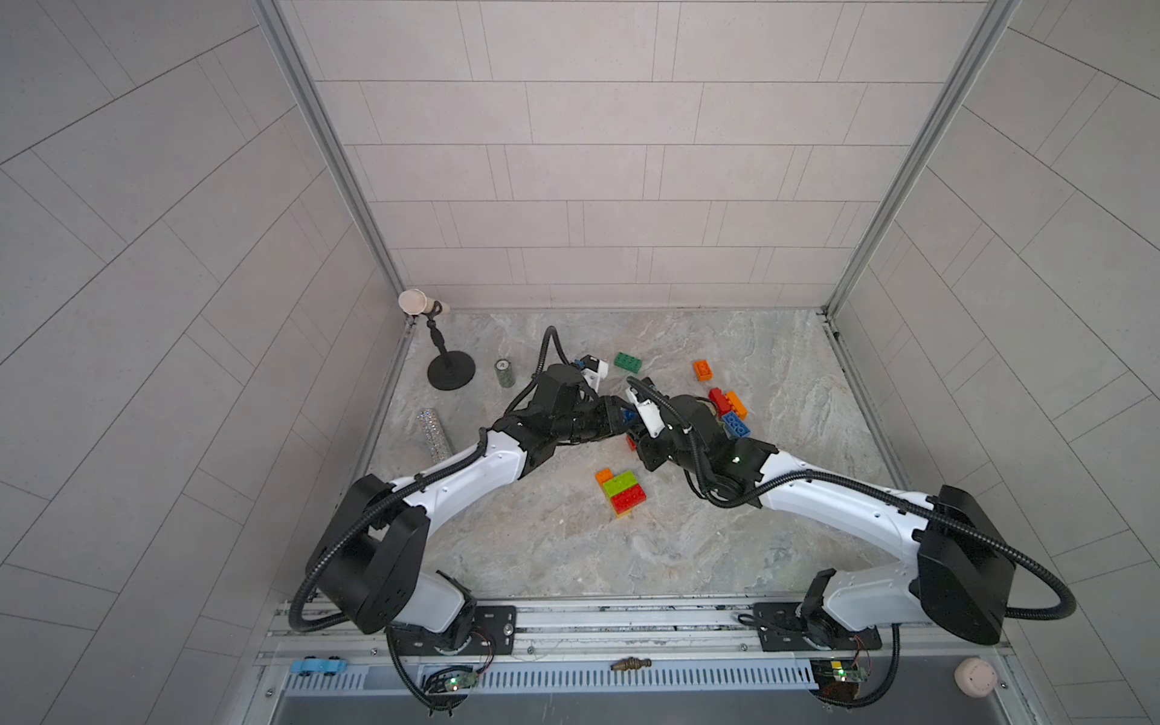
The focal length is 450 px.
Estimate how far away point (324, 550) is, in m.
0.437
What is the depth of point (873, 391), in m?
1.085
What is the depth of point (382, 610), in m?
0.432
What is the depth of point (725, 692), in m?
0.686
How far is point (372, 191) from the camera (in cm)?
97.1
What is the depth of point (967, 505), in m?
0.441
